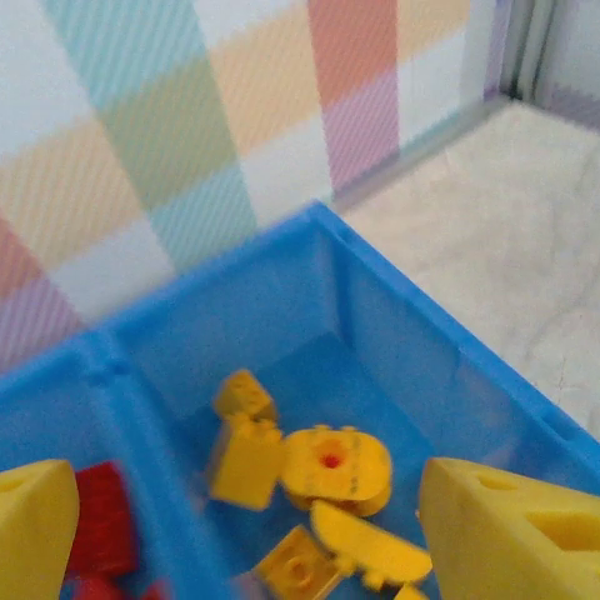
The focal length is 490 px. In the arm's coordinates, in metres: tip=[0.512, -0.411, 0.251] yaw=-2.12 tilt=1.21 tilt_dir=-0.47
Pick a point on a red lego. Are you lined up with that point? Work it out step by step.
Red lego: pixel (106, 513)
Where the gripper would land if lowered straight down: below the picture
Error right in the picture ≈ -0.117 m
Error up in the picture ≈ 0.064 m
Picture right, in the arm's axes = (cos(yaw), sin(yaw)) = (cos(-2.12), sin(-2.12)) = (-0.522, -0.853)
Picture up, in the arm's axes = (-sin(yaw), cos(yaw)) = (0.853, -0.522)
Move = error right × picture right + error up × picture up = -0.117 × (-0.522, -0.853) + 0.064 × (0.853, -0.522) = (0.116, 0.066) m
New position = tip + move = (0.512, -0.411) + (0.116, 0.066) = (0.628, -0.345) m
Length of the move = √(0.116² + 0.066²) = 0.133 m
Lined up (within 0.02 m)? 0.133 ≥ 0.02, so no
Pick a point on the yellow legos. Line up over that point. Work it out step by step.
Yellow legos: pixel (319, 469)
Where the gripper would land if lowered straight down: below the picture
Error right in the picture ≈ 0.006 m
Error up in the picture ≈ 0.079 m
Picture right, in the arm's axes = (cos(yaw), sin(yaw)) = (cos(-2.12), sin(-2.12)) = (-0.522, -0.853)
Picture up, in the arm's axes = (-sin(yaw), cos(yaw)) = (0.853, -0.522)
Move = error right × picture right + error up × picture up = 0.006 × (-0.522, -0.853) + 0.079 × (0.853, -0.522) = (0.064, -0.046) m
New position = tip + move = (0.512, -0.411) + (0.064, -0.046) = (0.576, -0.457) m
Length of the move = √(0.064² + (-0.046)²) = 0.079 m
Lined up before the move (within 0.02 m)? 0.079 ≥ 0.02, so no
